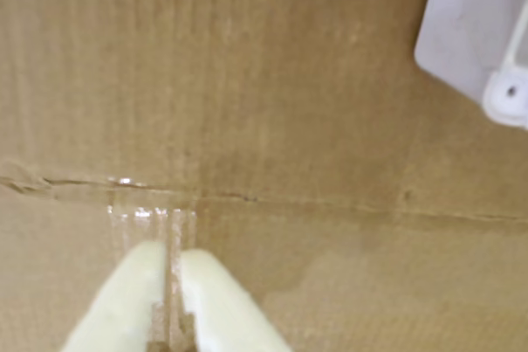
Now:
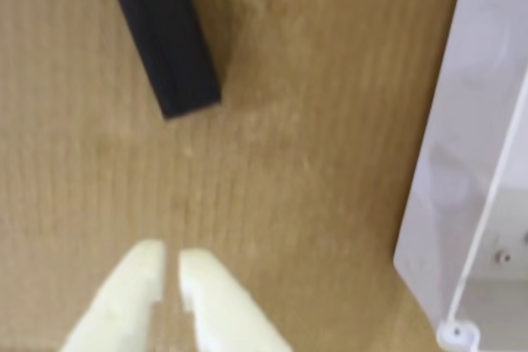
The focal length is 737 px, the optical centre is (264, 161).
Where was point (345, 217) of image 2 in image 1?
out of view
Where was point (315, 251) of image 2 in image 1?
[312, 38]
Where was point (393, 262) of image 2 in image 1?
[413, 56]
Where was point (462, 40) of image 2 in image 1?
out of view
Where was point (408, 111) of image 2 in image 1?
out of view
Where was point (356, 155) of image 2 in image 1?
out of view
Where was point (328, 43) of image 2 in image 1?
out of view
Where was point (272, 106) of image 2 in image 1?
out of view
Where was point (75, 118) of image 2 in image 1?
out of view
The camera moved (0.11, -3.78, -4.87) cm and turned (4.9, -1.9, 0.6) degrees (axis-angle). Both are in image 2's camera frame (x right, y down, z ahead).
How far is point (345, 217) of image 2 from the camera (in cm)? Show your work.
In image 1: out of view, so can't triangulate
Estimated depth ≈ 19.8 cm
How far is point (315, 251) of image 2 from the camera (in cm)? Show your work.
In image 1: (312, 38)
Lens distortion: small
With the camera's turn undone = (312, 38) rotated by (-4.9, 1.9, -0.6) degrees = (335, 101)
Parallax in y = 101 - 251 = -150 px
Pixels from centre = 101 - 161 = -60 px
Depth = (focal length * move down - pixels from centre * move ahead) / parallax = (737 * (-3.78) - (-60) * (-4.87)) / (-150) = (-2785.86 - 292.2) / (-150) = -3078.06 / (-150) = 20.5 cm
